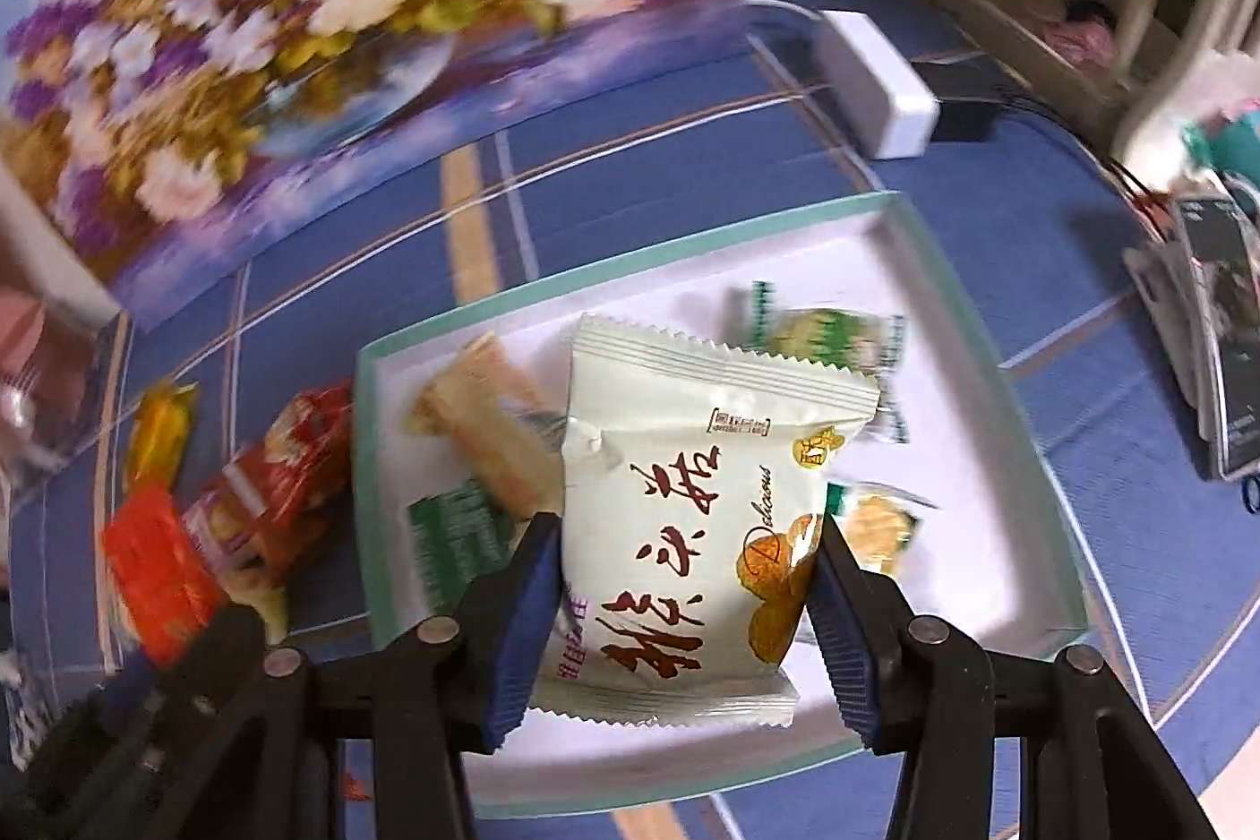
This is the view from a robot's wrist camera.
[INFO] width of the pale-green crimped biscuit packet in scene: 5.1 cm
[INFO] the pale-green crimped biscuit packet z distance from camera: 10.5 cm
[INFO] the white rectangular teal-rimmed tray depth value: 23.4 cm
